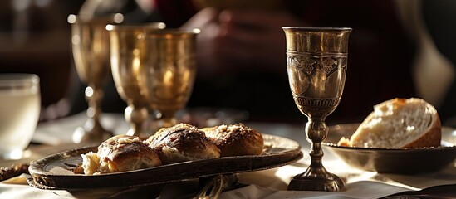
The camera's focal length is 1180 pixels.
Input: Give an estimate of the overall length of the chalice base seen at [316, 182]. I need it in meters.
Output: about 0.05m
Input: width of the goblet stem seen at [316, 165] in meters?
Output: about 0.05m
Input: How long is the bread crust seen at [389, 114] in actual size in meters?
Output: about 0.11m
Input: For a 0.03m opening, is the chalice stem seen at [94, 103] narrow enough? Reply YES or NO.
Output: YES
